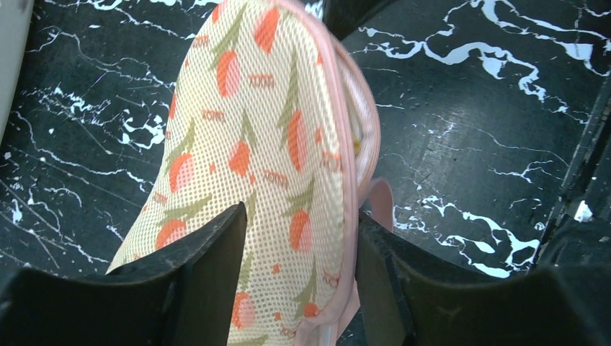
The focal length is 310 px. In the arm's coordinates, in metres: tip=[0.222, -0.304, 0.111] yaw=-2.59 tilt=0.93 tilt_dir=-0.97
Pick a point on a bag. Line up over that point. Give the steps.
Bag: at (272, 131)
Where the gripper would land: (295, 215)
Gap right in the image ≈ -0.010 m
Gap up in the image ≈ 0.039 m
Image right, in the arm's axes = (cos(yaw), sin(yaw)) = (cos(-2.59), sin(-2.59)) = (-0.852, -0.524)
Image up, in the arm's axes = (-sin(yaw), cos(yaw)) = (0.524, -0.852)
Move = gap right × image right + gap up × image up = -0.010 × (-0.852, -0.524) + 0.039 × (0.524, -0.852) = (0.029, -0.028) m
New position = tip + move = (0.222, -0.304) + (0.029, -0.028) = (0.251, -0.332) m
Distance to move = √(0.029² + (-0.028)²) = 0.040 m
Lined up before the move (within 0.02 m)? 0.040 ≥ 0.02, so no
